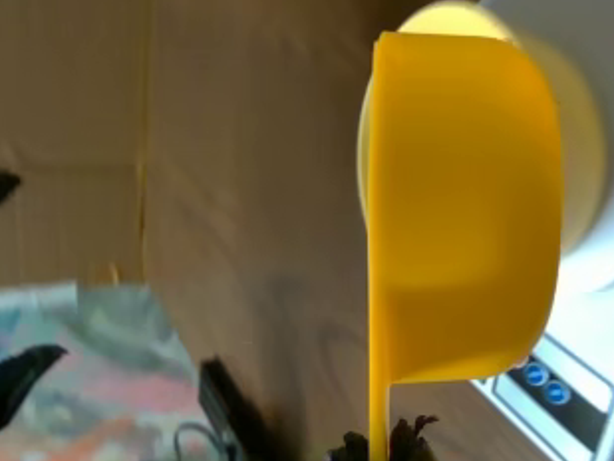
Compute the depth of the spot at pixel (36, 422) in camera coordinates. -> Estimated at 116.6 centimeters.
I'd like to know the distance between the spot at pixel (452, 239) and the spot at pixel (36, 422). -> Somewhere around 123.0 centimeters.
Can you tell how far the spot at pixel (428, 191) is from the camera? -> It's about 9.2 centimeters away.
Checking: how far is the spot at pixel (450, 310) from the spot at pixel (428, 191)? -> roughly 1.8 centimeters
When you look at this picture and think about how far things are from the camera, which would you say is nearer, the spot at pixel (223, 8) or the spot at pixel (452, 239)? -> Pretty sure it's the spot at pixel (452, 239).
